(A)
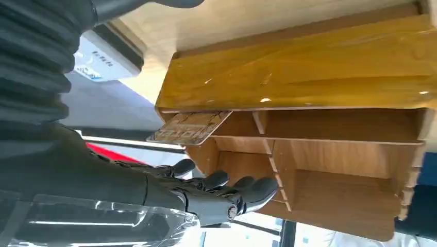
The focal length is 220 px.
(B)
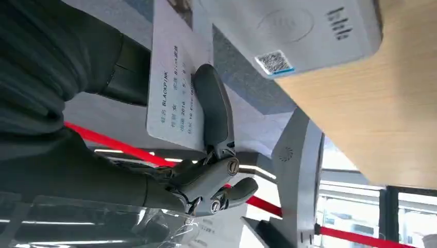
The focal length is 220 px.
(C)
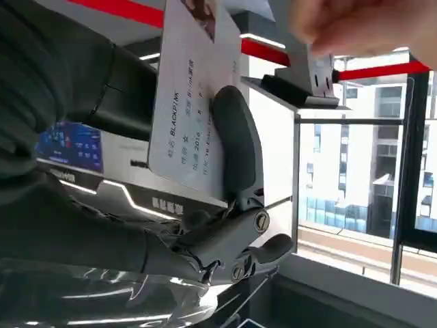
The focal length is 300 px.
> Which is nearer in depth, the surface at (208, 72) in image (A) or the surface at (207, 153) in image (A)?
surface at (208, 72) in image (A)
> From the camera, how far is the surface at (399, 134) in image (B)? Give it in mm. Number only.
278
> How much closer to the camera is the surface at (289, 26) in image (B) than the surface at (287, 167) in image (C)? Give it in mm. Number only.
3559
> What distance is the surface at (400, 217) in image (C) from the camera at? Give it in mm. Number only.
2958
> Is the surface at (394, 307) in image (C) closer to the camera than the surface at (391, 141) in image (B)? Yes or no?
No.
